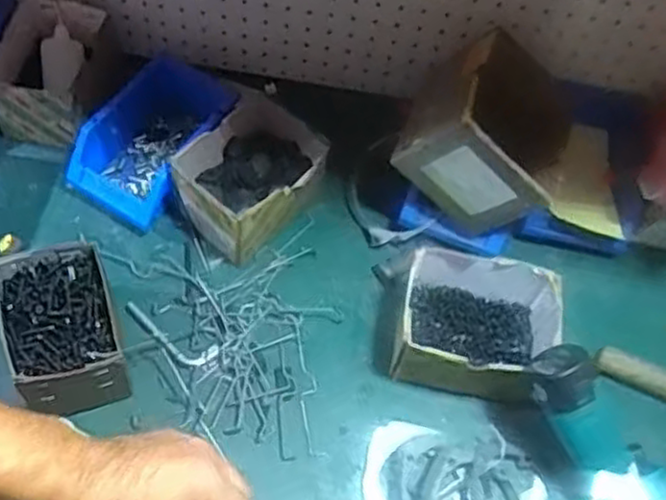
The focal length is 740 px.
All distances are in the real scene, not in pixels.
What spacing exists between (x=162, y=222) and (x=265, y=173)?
0.130 m

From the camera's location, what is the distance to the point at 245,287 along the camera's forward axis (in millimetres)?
799

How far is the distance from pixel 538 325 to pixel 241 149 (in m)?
0.372

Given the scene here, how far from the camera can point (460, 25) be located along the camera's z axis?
84.5 cm

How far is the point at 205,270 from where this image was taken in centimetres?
81.1

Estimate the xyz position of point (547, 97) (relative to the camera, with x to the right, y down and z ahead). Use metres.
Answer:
(0.222, -0.158, 0.781)

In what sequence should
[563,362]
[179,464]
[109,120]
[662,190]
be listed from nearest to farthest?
[179,464] → [563,362] → [662,190] → [109,120]

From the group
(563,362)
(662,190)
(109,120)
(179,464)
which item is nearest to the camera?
(179,464)

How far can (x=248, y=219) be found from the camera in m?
0.747

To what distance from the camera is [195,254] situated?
0.819 meters

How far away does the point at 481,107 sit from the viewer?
2.573 feet

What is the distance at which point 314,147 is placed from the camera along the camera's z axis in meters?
0.824

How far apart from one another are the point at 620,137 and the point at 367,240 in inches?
13.89

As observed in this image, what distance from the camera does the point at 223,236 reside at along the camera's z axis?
0.774m

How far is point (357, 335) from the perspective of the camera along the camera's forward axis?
0.792 m

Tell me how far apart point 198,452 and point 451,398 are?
34.5 cm

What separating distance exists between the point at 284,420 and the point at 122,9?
52.7 cm

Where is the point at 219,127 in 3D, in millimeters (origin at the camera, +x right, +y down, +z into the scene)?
(-123, -133, 798)

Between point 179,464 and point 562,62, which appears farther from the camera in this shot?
point 562,62

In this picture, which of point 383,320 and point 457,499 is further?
point 383,320

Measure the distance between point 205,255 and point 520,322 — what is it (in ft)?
1.143

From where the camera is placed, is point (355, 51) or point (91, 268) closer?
point (91, 268)

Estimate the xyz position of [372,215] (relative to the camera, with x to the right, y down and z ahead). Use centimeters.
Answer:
(4.5, -3.9, 85.0)
